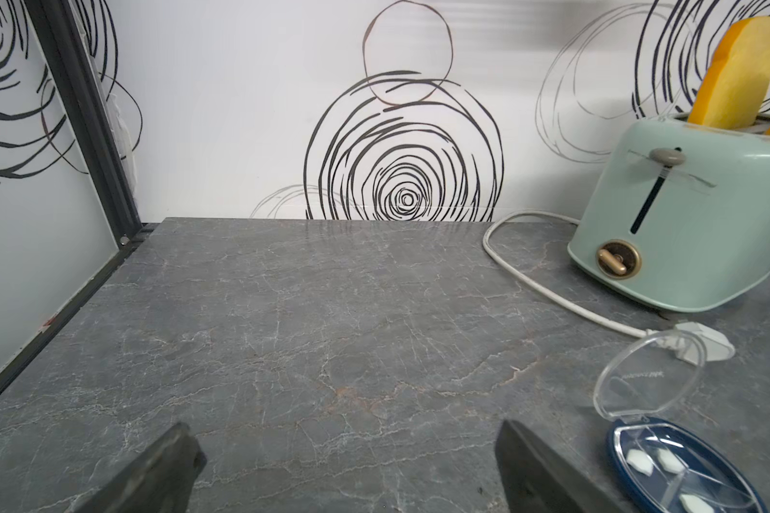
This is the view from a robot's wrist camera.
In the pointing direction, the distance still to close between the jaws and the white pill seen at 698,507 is 3.9 centimetres.
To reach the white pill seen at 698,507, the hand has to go right.
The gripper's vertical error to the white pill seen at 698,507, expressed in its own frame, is 11.7 centimetres down.
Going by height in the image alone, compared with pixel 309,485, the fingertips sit higher.
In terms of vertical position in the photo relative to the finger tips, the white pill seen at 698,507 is further down.
